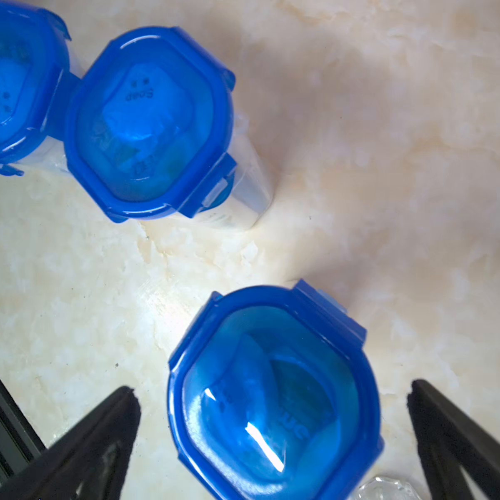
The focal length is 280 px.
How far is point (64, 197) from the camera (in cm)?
31.1
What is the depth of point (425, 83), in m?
0.248
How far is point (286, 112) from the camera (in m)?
0.270
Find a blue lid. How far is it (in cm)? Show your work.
Position in the image: (274, 441)
Edges: (167, 403), (376, 386)
Apparent size = sqrt((376 - 167)**2 + (403 - 386)**2) = 210 px
True size ~ 8.7 cm
Distance = focal length * true size / apparent size = 280 * 8.7 / 210 = 11.6 cm
